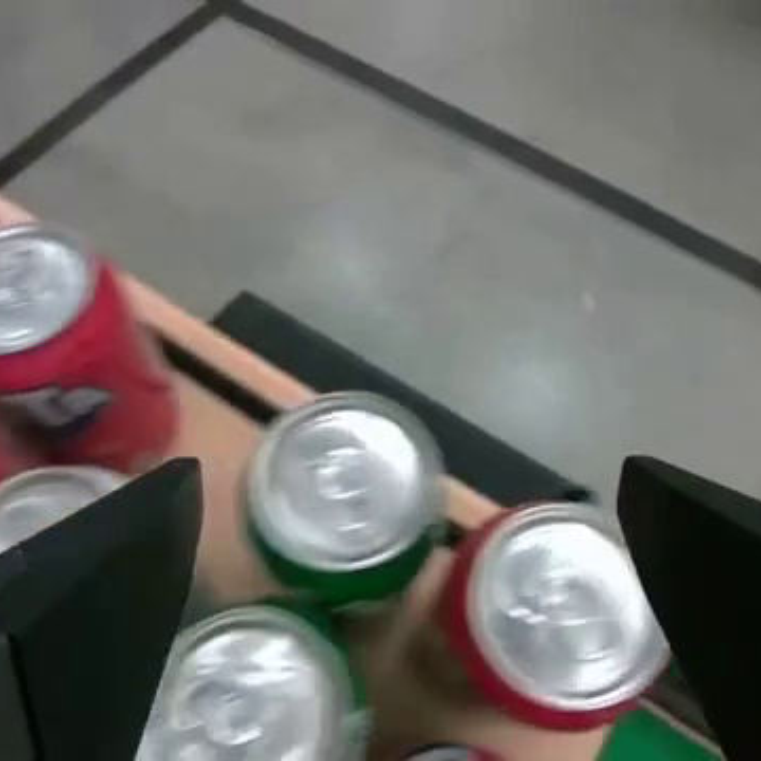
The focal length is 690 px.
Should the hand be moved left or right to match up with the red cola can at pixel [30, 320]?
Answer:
Left
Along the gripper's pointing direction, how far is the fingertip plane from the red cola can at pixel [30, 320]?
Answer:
~12.4 cm
